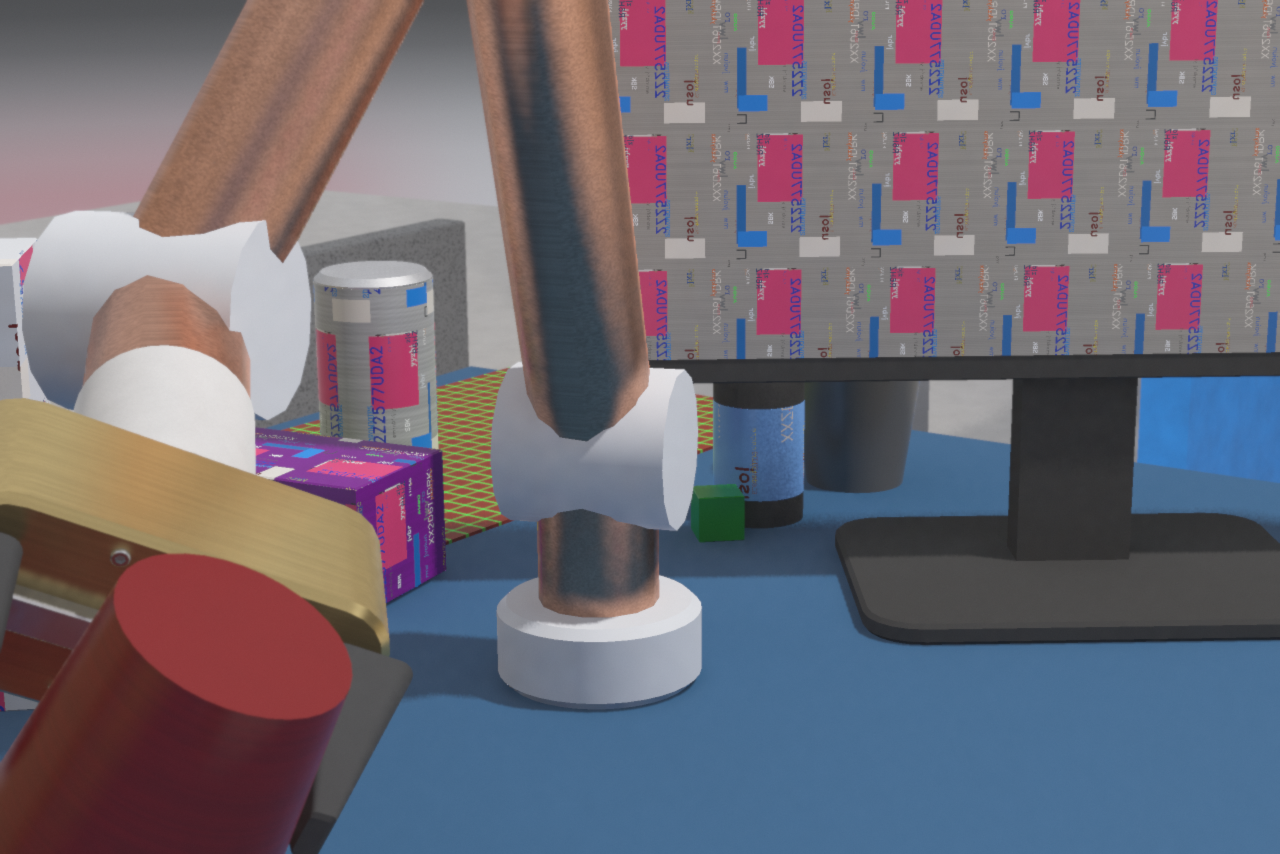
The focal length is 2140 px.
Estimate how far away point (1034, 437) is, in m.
1.027
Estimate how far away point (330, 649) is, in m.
0.489
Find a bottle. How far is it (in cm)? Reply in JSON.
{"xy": [761, 448], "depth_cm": 112.2}
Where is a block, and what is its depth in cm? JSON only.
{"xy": [718, 513], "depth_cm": 110.7}
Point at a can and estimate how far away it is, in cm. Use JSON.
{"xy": [376, 352], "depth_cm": 117.1}
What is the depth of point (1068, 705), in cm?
88.6
